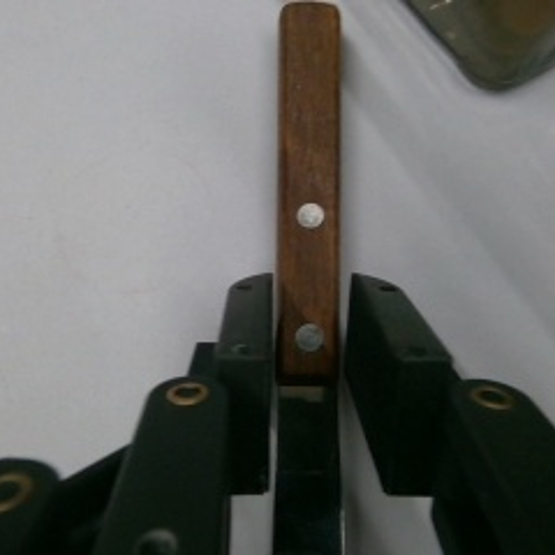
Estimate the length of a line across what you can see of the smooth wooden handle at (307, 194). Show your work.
Physical size ~ 1.1 cm
Endpoints: (280, 194), (338, 194)
Size in pixels = 338 - 280 = 58 px
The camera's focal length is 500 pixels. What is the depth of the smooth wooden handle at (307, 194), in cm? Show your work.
Distance from the camera = focal length * physical size / size in pixels = 500 * 1.1 / 58 = 9.5 cm
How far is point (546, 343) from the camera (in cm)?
11.2
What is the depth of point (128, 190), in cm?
12.5
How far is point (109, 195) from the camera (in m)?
0.125
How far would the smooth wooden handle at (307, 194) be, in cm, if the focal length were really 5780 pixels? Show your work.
Distance from the camera = focal length * physical size / size in pixels = 5780 * 1.1 / 58 = 109.6 cm
